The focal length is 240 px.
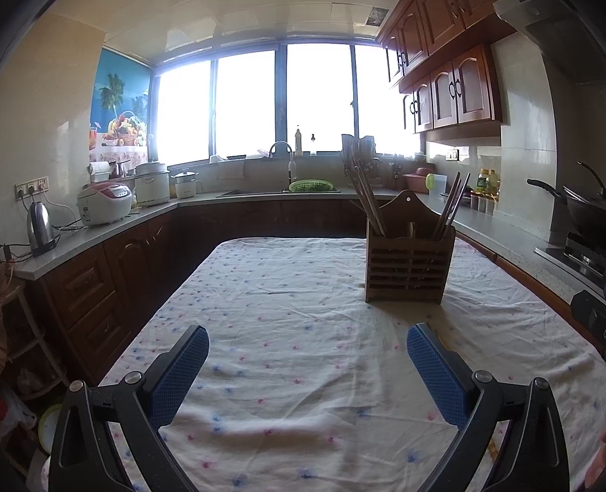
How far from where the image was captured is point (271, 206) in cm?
143.8

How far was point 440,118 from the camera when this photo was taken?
1.033 metres

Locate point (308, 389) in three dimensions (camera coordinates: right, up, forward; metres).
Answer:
(0.006, -0.165, 0.245)

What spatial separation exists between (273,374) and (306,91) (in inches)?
85.50

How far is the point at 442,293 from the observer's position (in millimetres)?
393

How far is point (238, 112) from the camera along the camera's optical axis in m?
1.892

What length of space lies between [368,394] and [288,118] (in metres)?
2.115

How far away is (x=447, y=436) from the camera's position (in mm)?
155

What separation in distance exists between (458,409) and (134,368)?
0.373 m

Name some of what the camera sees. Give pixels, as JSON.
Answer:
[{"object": "sink", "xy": [281, 190]}, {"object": "kettle", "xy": [40, 228]}]

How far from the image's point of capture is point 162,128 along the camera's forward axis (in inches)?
74.73

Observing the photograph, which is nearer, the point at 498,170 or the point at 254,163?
the point at 498,170

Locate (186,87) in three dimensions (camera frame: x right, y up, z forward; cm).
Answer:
(-113.3, 155.1, 177.5)

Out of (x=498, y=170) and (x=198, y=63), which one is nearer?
(x=498, y=170)

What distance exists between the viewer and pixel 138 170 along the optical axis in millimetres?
1275

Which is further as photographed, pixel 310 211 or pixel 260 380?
pixel 310 211

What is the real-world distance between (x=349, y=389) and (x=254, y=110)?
220.3 centimetres

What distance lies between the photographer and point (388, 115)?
1.847 meters
